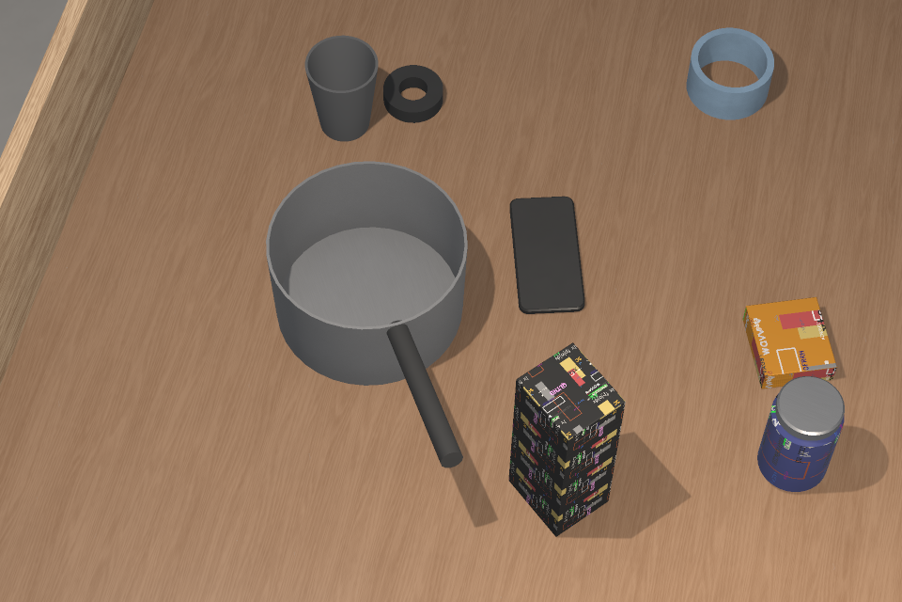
How far would I have to move to get from point 600,342 to point 798,292 in a straight line (feet)? Answer: 0.7 feet
Compute the depth of the cup @ 342,85 in camera coordinates. Answer in feet. Answer: 7.2 feet
How far is the cup @ 342,85 away from the box @ 565,438 (feet)? Answer: 1.9 feet
The jar @ 800,434 — depth (feet)? Answer: 6.1 feet
Camera-to-box @ 565,438 range (feet)? Answer: 5.8 feet
Please report the distance between the lens and point 174,524. Answer in feet. Answer: 6.4 feet
I'd like the distance from the camera to point 798,292. Answer in feet. Answer: 6.9 feet
depth from camera for point 416,353
Answer in feet. Answer: 6.3 feet
